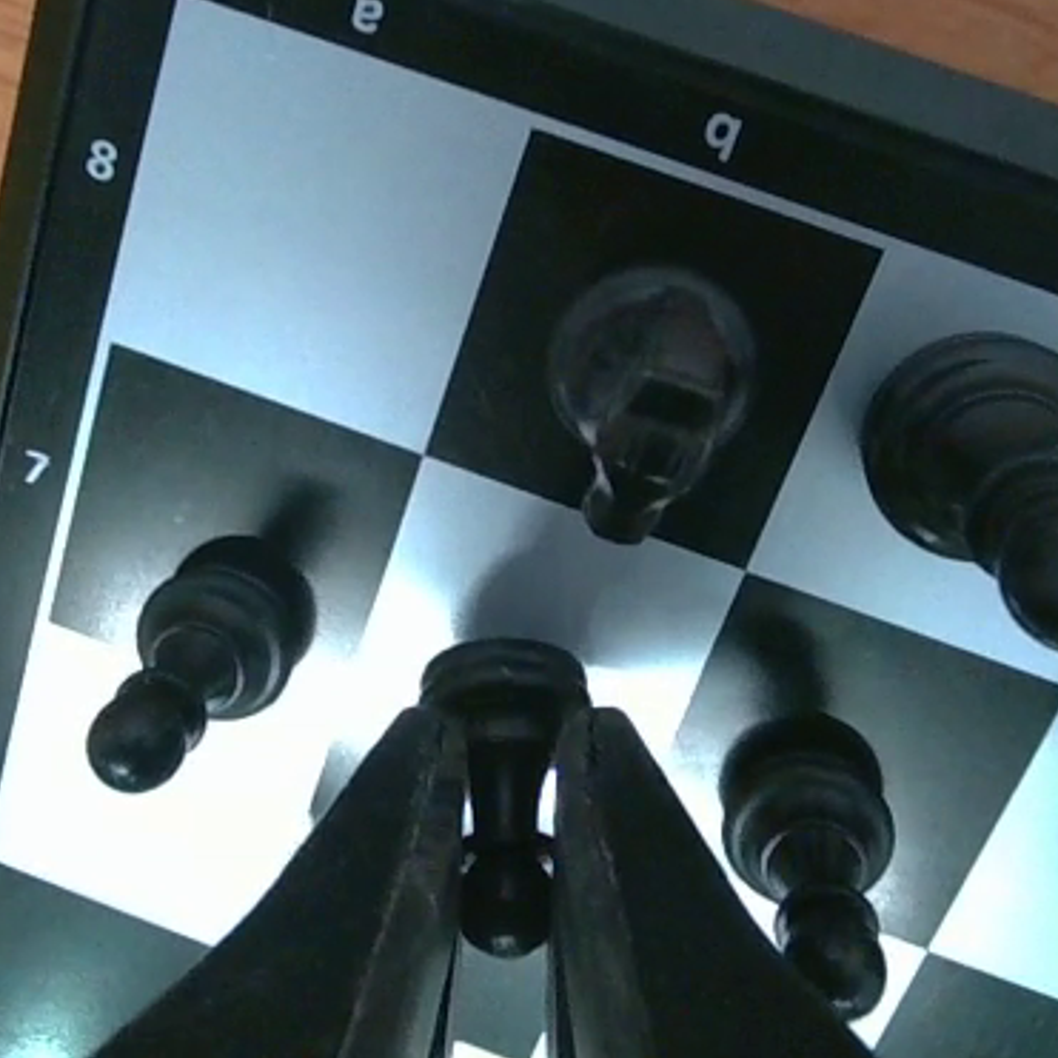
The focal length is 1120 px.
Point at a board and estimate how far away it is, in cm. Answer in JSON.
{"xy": [346, 121], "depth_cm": 9.7}
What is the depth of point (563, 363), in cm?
9.4
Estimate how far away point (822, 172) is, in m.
0.093
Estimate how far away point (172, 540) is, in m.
0.110
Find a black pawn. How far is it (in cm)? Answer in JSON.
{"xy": [226, 631], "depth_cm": 10.4}
